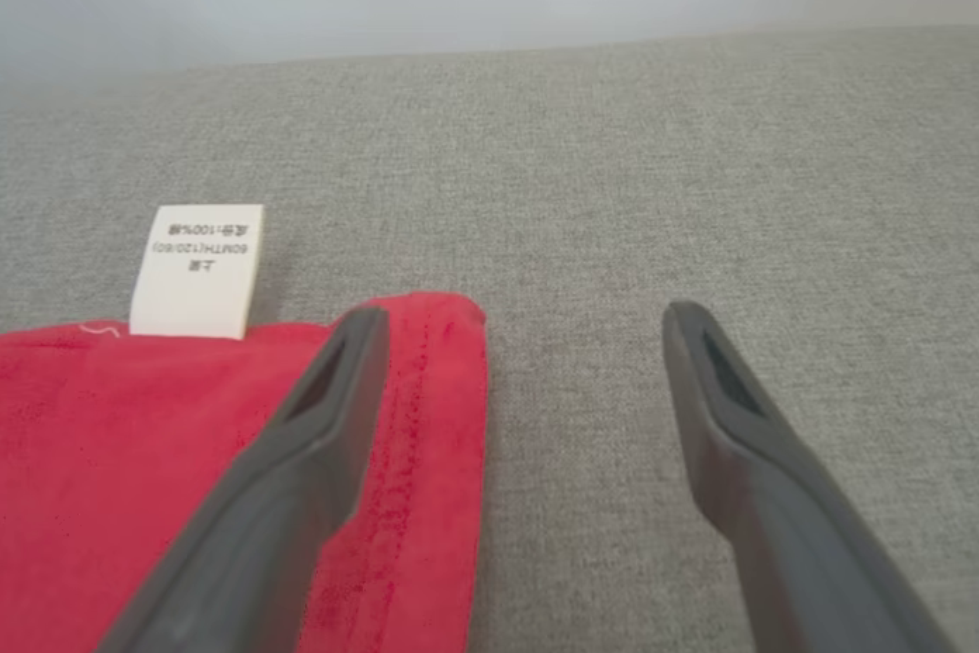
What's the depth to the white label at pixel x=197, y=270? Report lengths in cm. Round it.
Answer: 16cm.
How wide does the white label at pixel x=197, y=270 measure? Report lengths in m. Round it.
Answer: 0.03m.
